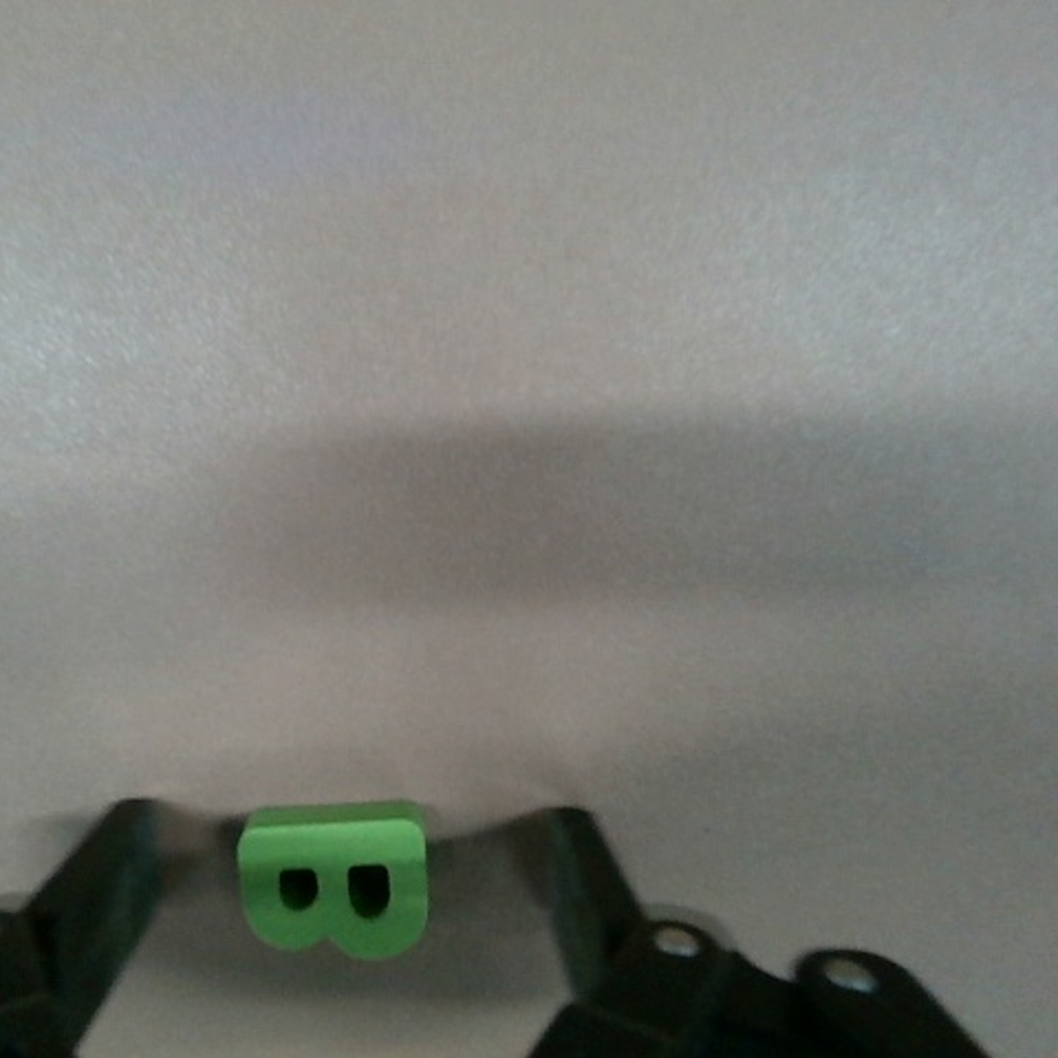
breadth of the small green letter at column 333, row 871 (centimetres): 3.0
